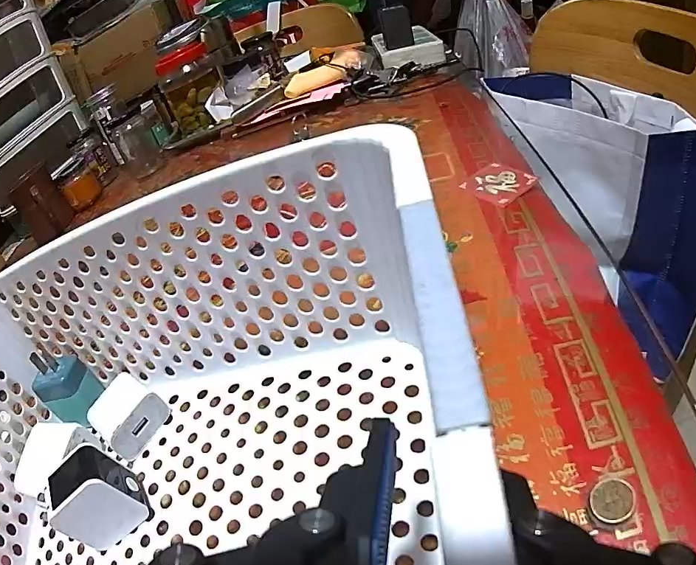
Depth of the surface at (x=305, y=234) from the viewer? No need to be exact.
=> 21 cm.
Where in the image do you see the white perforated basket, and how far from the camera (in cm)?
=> (x=294, y=252), 21 cm
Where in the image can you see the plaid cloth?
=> No plaid cloth visible.
